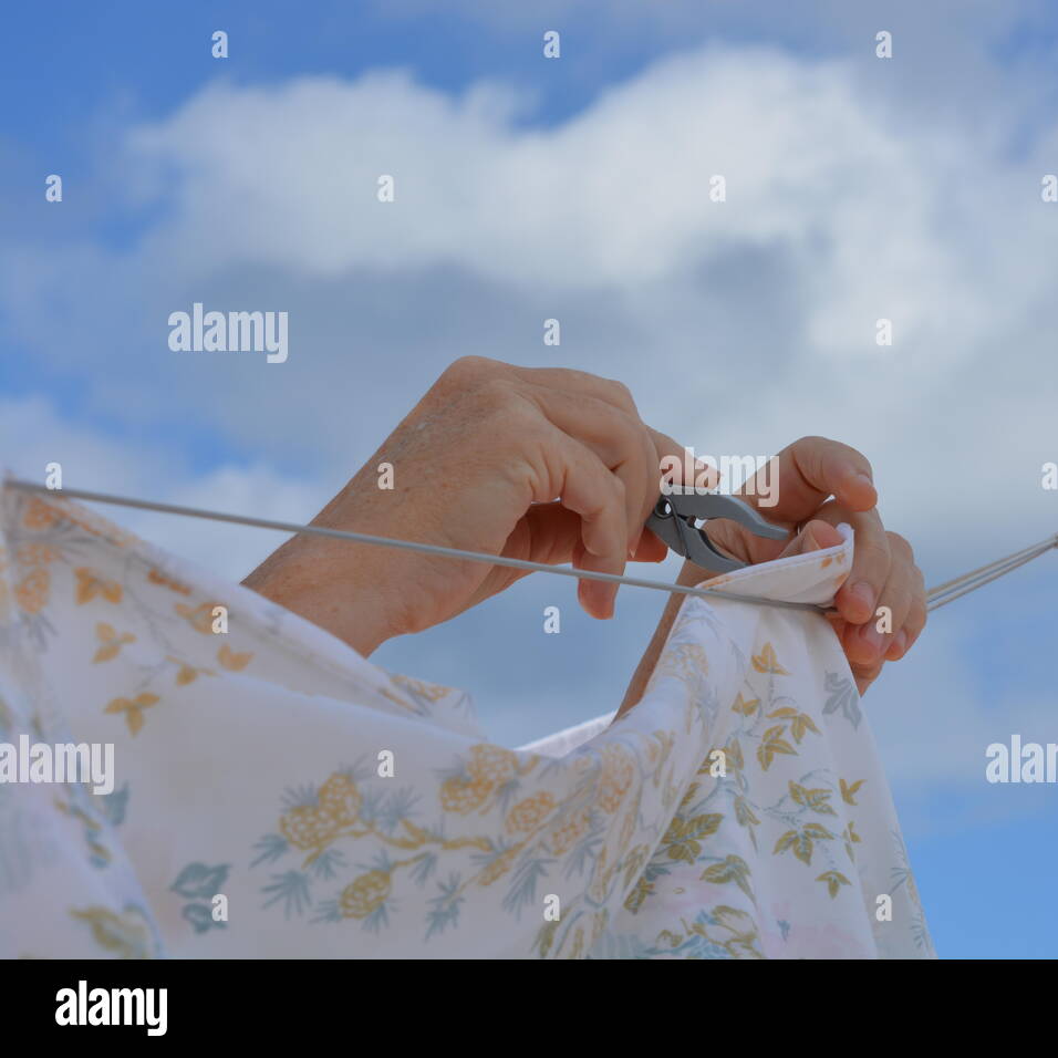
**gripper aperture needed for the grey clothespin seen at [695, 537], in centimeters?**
3.4 cm

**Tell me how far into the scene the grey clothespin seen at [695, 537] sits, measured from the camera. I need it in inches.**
34.7 in

